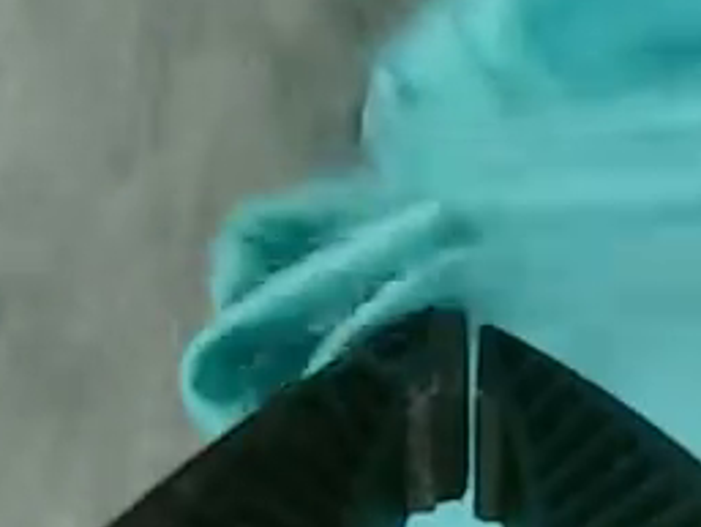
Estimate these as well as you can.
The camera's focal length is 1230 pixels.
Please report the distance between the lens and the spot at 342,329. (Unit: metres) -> Maybe 0.146 metres.
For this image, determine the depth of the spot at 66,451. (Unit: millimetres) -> 182 millimetres.
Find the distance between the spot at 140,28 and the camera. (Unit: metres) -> Around 0.145 metres.
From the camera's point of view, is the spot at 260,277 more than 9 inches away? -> no
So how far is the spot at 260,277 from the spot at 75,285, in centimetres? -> Approximately 2.9 centimetres.
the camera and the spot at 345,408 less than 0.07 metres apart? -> no
